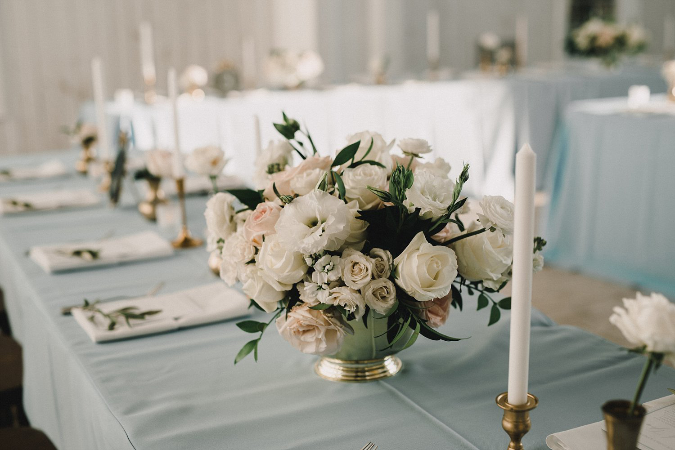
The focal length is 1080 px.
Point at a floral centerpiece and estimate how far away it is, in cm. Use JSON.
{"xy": [359, 249], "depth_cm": 119.2}
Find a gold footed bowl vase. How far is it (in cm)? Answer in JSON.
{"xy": [364, 354], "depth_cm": 126.9}
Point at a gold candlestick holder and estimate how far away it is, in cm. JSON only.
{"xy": [184, 231], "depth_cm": 195.4}
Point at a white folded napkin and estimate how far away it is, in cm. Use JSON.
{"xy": [170, 312], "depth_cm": 150.8}
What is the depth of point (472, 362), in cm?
133.2
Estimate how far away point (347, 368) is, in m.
1.287
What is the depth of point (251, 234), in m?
1.224
